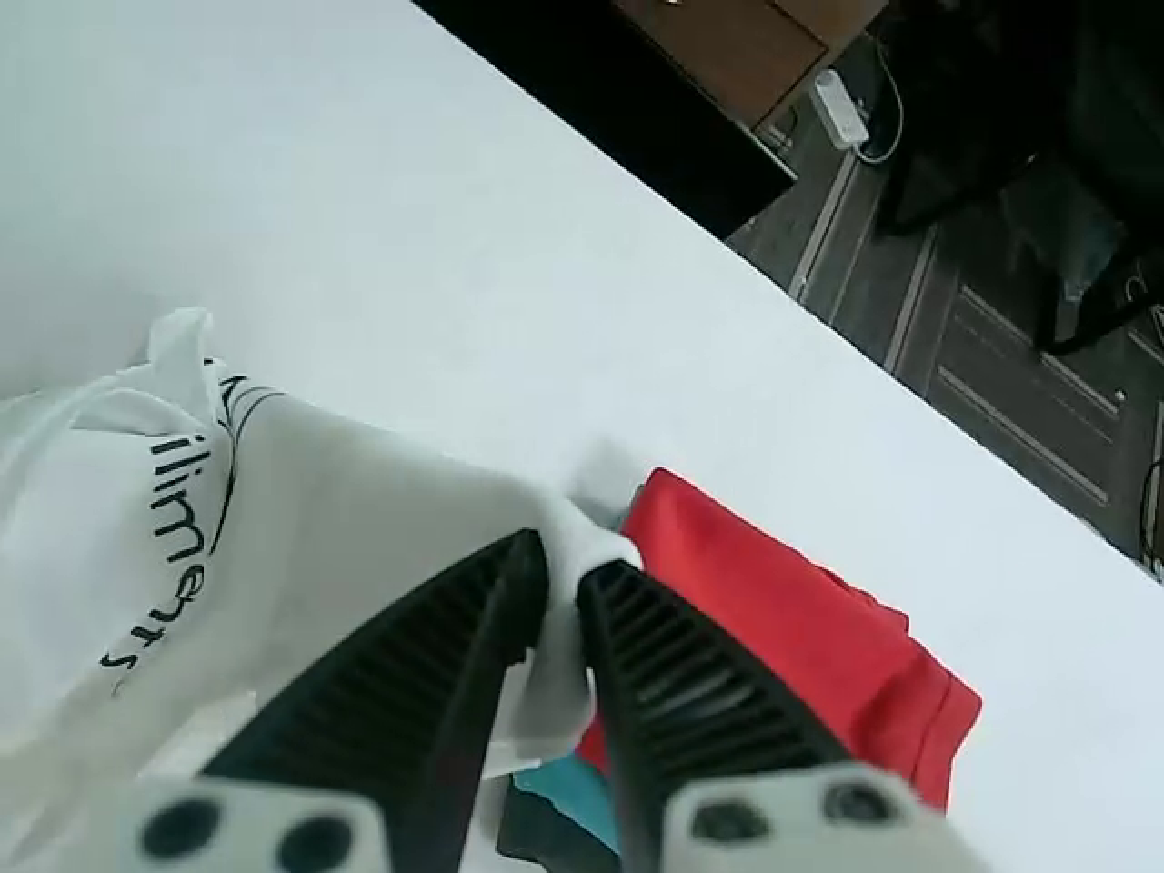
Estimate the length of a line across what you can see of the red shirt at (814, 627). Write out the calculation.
Physical span ≈ 17.7 cm
Edges: (647, 478), (955, 752)
Apparent span = √((955 − 647)² + (752 − 478)²) = 412 px
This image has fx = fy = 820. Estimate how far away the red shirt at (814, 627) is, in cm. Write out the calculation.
Depth = focal length × physical span ÷ apparent span = 820 × 17.7 ÷ 412 = 35.2 cm
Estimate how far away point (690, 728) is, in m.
0.091
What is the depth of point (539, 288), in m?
0.421
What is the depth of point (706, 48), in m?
1.221
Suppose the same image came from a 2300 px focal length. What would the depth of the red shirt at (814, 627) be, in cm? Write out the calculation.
Depth = focal length × physical span ÷ apparent span = 2300 × 17.7 ÷ 412 = 98.8 cm
